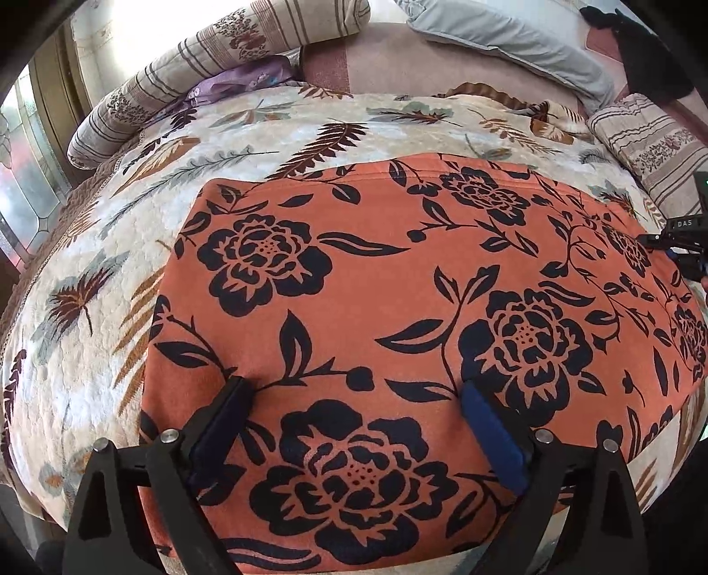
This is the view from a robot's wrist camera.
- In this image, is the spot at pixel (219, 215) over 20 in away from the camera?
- Nope.
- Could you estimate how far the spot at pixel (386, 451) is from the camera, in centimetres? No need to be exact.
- It's about 9 cm away.
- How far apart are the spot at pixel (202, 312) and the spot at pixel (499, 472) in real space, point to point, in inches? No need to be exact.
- Around 6 in.
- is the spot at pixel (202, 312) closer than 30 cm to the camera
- Yep.
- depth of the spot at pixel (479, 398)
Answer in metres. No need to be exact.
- 0.09 m.
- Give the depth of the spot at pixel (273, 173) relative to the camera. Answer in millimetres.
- That's 252 mm.
